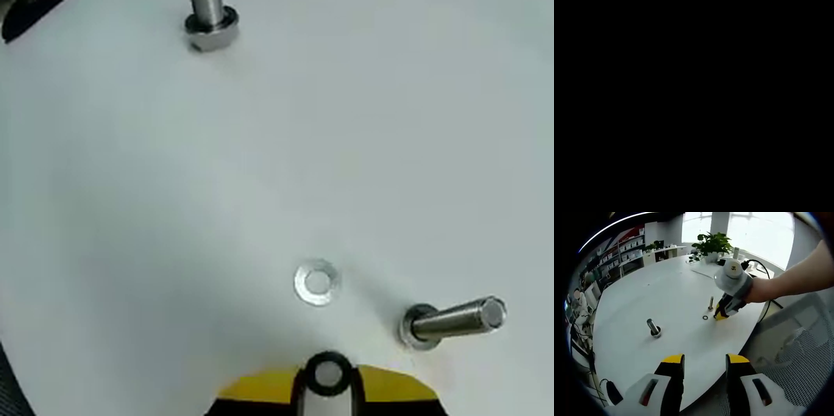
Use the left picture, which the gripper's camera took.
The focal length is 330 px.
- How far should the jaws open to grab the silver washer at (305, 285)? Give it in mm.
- Looks like 19 mm.
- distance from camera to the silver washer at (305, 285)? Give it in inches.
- 5.3 in or so.
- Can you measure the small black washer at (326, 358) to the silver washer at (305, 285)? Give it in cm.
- That's roughly 3.2 cm.
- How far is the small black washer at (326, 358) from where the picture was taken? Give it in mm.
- Estimated at 123 mm.
